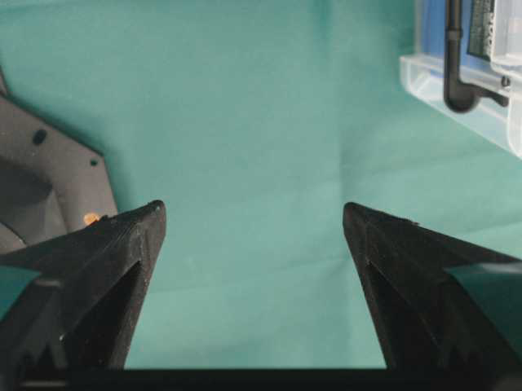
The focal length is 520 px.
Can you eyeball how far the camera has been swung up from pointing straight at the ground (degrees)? 26 degrees
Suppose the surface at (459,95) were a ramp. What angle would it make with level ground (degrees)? 57 degrees
